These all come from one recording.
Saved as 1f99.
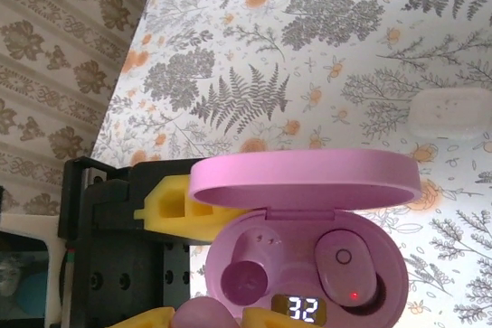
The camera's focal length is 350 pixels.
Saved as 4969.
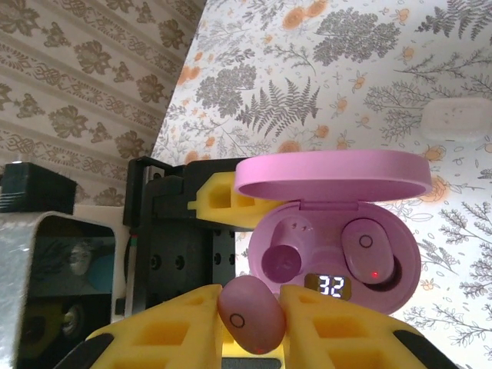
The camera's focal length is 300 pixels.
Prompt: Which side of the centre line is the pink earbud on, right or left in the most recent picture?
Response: Right

